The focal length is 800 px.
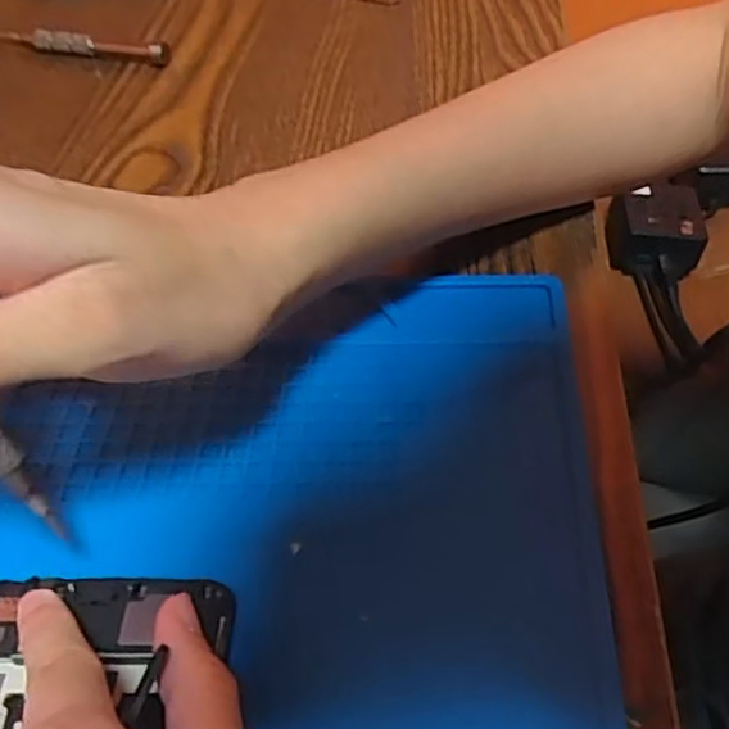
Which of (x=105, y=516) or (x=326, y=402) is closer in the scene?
(x=105, y=516)

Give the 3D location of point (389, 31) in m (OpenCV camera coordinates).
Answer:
(0.014, -0.180, 0.444)

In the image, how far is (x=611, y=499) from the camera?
0.234m

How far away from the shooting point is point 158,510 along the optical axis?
242mm

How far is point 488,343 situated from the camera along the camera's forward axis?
278mm

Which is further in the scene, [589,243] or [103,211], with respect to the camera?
[589,243]

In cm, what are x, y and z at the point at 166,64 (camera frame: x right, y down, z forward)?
(-10.1, -15.4, 43.0)

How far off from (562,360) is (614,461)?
4.3 cm

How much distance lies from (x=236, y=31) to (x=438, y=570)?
0.355 metres

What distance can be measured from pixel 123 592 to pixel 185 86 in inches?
11.13

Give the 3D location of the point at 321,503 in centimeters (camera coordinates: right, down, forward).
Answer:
(-1.3, 4.2, 23.9)

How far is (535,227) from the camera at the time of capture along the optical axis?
320 mm

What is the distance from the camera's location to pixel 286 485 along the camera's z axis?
0.804ft

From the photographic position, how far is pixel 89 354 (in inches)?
7.17

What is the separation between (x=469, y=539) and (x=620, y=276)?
573mm

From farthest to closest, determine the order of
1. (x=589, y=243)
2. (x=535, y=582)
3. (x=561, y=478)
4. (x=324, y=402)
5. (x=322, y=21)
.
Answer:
(x=322, y=21), (x=589, y=243), (x=324, y=402), (x=561, y=478), (x=535, y=582)

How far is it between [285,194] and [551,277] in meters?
0.115

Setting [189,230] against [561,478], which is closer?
[189,230]

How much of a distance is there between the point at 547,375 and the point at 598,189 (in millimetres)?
92

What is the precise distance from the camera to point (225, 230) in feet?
0.713

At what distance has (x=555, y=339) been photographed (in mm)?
276

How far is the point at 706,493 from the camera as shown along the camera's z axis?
0.571 metres

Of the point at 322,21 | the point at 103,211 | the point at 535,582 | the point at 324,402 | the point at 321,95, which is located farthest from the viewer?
the point at 322,21
